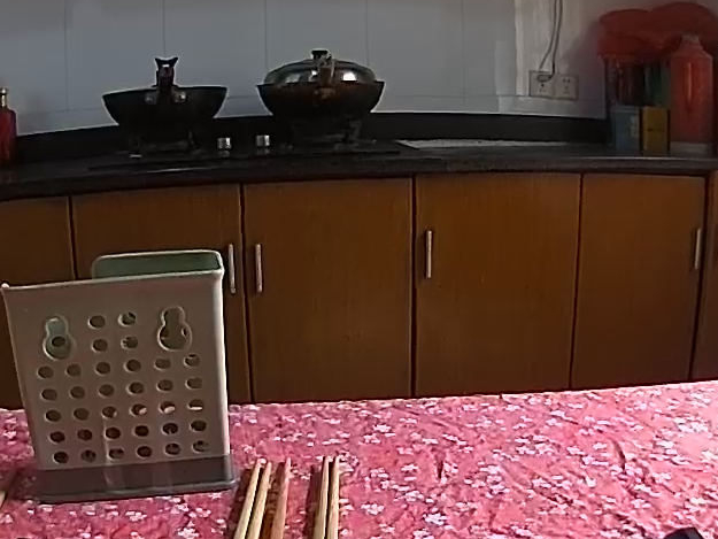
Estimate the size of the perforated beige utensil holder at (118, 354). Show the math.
Physical size ≈ 15.7 cm
Edge pixels: (110, 255), (126, 496)
Size in the image = sqrt((126 - 110)^2 + (496 - 255)^2) = 242 px
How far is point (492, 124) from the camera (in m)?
2.11
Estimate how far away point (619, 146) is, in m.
2.00
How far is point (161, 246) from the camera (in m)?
1.51
